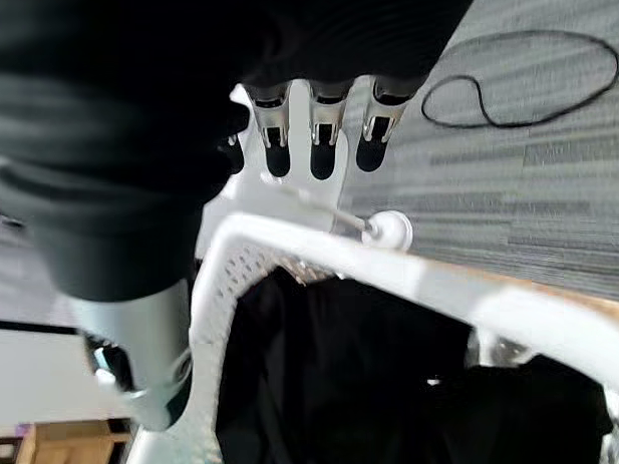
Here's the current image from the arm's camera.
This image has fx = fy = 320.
Where along the depth axis is the point at column 456, row 427, counting from the camera?
(1) 10.6 cm
(2) 16.3 cm
(3) 38.7 cm
(4) 25.1 cm
(2) 16.3 cm
So how far away from us is the point at column 470, row 255 in this picture?
(1) 63.6 cm
(2) 13.9 cm
(3) 29.7 cm
(1) 63.6 cm
Which is more close to camera, the point at column 479, row 414 or the point at column 605, row 163?
(1) the point at column 479, row 414
(2) the point at column 605, row 163
(1) the point at column 479, row 414
What's the camera's distance to the point at column 413, row 81?
(1) 9.4 cm
(2) 5.6 cm
(1) 9.4 cm
Depth to the point at column 269, row 146, please.
(1) 7.3 cm
(2) 16.2 cm
(3) 10.9 cm
(2) 16.2 cm
From the point at column 605, row 163, how far is the point at column 470, row 255?
(1) 24.3 cm
(2) 38.0 cm
(1) 24.3 cm
